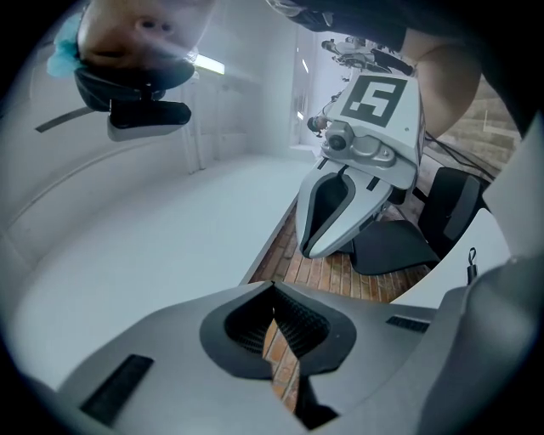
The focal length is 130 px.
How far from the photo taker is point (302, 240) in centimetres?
13.0

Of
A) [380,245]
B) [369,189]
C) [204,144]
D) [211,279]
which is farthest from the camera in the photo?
[204,144]

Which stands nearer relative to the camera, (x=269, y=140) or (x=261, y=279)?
(x=261, y=279)

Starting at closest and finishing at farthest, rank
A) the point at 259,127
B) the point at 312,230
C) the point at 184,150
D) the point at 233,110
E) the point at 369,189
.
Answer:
the point at 369,189, the point at 312,230, the point at 184,150, the point at 233,110, the point at 259,127

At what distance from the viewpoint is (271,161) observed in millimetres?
2094

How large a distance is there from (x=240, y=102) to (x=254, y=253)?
322.6cm

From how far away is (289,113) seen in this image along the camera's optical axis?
88.38 inches

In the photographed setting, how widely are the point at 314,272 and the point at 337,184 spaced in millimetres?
609

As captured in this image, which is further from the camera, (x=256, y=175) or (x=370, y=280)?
(x=256, y=175)

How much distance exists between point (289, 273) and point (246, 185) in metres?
0.86

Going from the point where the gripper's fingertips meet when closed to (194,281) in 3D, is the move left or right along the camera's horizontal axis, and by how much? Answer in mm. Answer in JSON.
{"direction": "left", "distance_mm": 296}

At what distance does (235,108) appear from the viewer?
2141mm

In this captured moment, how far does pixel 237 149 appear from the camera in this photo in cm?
252.5

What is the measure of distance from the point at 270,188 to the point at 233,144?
1909mm

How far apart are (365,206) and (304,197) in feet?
0.22

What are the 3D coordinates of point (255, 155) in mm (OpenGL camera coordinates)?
(-357, 1349, -2580)

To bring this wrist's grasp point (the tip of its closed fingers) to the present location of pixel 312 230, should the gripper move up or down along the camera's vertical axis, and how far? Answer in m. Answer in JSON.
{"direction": "up", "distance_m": 0.039}

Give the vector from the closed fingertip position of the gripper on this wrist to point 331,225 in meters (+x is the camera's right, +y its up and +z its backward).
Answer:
(0.048, 0.046, -0.005)

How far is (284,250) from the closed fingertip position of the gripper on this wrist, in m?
0.65

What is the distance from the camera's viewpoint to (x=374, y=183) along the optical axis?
0.10 meters

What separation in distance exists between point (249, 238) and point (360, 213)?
561mm

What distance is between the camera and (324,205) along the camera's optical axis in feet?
0.48

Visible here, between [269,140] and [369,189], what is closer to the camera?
[369,189]

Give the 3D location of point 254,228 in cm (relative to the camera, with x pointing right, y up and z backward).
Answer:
(-9.3, -6.1, -67.5)

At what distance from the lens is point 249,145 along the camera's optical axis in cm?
278.6

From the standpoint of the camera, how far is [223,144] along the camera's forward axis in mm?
2121

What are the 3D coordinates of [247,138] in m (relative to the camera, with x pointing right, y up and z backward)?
(-0.569, 1.872, -2.698)
